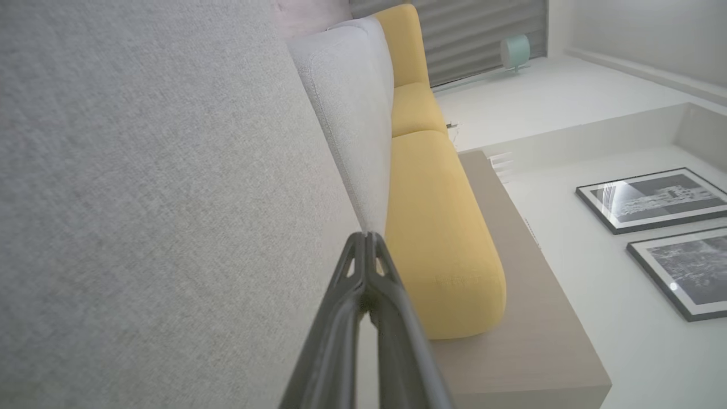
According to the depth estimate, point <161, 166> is 6 in from the camera.
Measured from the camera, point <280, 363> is 8 in away.
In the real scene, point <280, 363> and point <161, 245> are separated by 5 in, point to point.
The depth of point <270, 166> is 9 in.
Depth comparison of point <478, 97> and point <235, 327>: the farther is point <478, 97>.
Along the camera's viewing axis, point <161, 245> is 5 in out.
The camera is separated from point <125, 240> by 5 in.
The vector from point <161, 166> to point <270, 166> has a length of 4 in.
